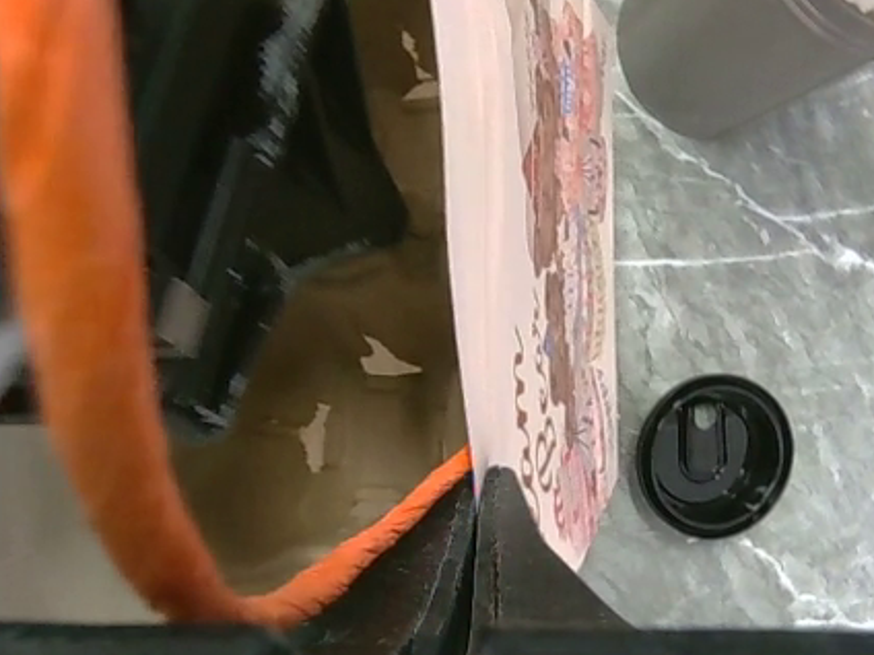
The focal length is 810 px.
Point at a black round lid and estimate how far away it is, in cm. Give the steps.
Position in the image: (714, 452)
Opposite edges: (662, 515), (768, 394)
Apparent span = √((768 - 662)² + (515 - 394)²) = 161 px
Actual span ≈ 8.8 cm
Distance = focal length × actual span / apparent span = 810 × 8.8 / 161 = 44.3 cm
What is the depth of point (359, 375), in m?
0.261
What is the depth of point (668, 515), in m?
0.437
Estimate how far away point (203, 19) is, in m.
0.125
